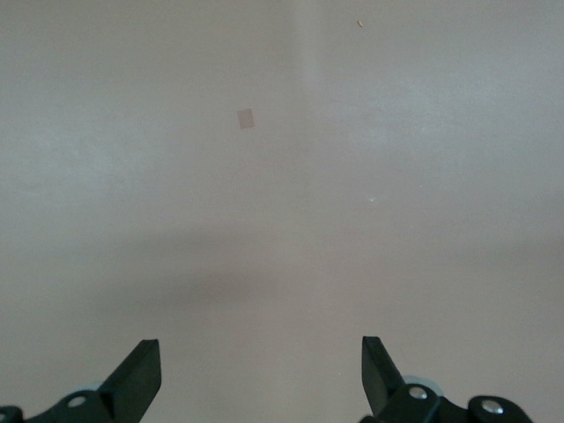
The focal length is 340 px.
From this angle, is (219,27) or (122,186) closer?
(219,27)

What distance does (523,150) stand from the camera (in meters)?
0.55

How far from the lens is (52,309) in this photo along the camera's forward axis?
24.18 inches

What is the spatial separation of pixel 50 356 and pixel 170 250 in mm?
312

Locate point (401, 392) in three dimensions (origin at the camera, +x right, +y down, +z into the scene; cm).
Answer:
(3.7, 5.6, 10.7)

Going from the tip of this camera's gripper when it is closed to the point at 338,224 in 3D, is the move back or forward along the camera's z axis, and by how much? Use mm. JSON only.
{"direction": "forward", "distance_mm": 411}

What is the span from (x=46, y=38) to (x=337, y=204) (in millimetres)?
542

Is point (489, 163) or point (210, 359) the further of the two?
point (210, 359)

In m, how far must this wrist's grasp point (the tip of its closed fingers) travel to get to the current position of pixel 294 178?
0.42

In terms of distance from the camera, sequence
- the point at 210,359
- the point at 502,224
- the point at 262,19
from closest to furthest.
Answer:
1. the point at 262,19
2. the point at 502,224
3. the point at 210,359

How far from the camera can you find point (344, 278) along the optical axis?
1.934 feet

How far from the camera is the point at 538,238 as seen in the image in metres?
0.57

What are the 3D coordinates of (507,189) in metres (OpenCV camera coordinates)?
(0.367, -0.043, 0.559)

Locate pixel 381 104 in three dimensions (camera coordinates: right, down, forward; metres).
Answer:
(0.154, -0.178, 0.545)

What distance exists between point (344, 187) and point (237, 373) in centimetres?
38.7

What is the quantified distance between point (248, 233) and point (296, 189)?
11.0 centimetres

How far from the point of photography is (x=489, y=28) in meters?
0.52

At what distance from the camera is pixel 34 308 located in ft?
2.02

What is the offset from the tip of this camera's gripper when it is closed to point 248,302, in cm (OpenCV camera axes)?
(-5.3, 9.2, 43.7)

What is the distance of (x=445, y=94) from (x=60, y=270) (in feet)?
2.36

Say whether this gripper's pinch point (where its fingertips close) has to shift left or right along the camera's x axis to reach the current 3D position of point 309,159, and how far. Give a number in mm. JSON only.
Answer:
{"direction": "right", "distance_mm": 51}

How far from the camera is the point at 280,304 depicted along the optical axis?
60.0cm

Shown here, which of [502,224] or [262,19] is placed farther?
[502,224]

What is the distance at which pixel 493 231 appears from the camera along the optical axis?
0.57 m

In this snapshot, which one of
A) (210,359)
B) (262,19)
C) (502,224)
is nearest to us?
(262,19)

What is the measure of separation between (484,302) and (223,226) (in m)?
0.47

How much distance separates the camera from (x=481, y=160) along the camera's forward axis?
0.55m
